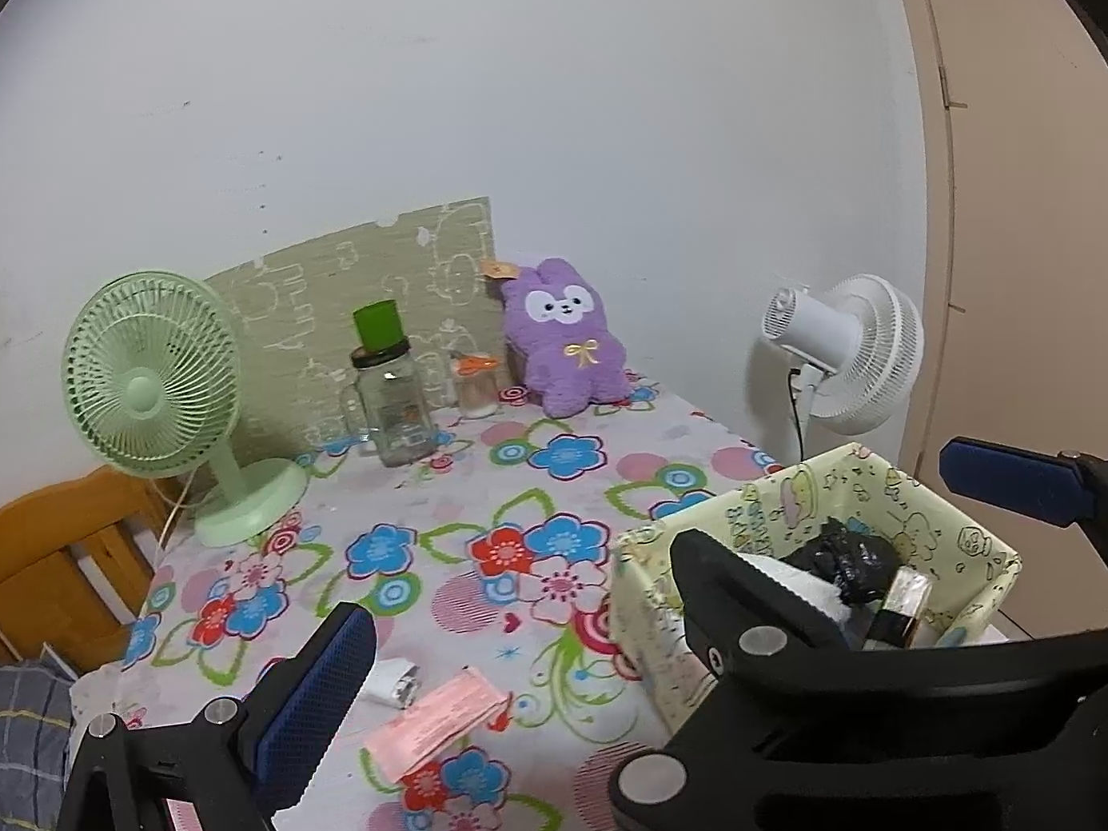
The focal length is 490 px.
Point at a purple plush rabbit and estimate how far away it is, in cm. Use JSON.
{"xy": [555, 317], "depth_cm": 60.1}
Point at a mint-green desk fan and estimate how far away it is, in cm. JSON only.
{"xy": [155, 422], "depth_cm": 34.0}
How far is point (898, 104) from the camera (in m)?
0.732
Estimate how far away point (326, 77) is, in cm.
41.9
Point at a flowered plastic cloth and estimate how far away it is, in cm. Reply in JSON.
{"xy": [475, 552], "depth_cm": 41.7}
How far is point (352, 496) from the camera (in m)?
0.520
